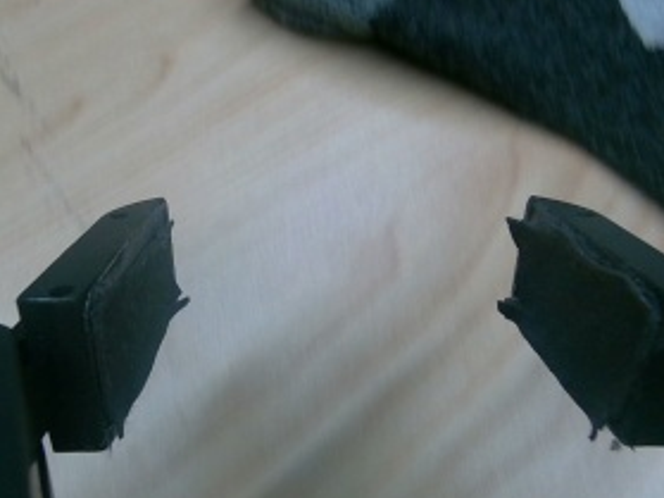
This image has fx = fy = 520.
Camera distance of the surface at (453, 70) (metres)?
0.17 m
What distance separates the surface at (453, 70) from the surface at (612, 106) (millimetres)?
50 mm
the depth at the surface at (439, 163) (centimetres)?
16 cm
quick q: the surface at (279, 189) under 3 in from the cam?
No
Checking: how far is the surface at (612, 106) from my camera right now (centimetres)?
16 cm
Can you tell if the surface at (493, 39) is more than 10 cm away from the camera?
Yes
